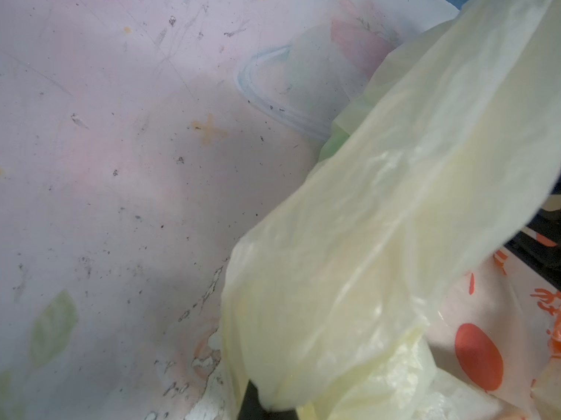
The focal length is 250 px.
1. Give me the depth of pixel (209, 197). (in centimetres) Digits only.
15.9
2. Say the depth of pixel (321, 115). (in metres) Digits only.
0.222
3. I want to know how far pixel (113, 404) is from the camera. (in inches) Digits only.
4.4
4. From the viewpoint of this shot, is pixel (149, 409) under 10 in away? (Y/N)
Y
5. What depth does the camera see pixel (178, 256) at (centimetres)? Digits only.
14.2
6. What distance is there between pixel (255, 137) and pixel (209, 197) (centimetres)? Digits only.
5.7
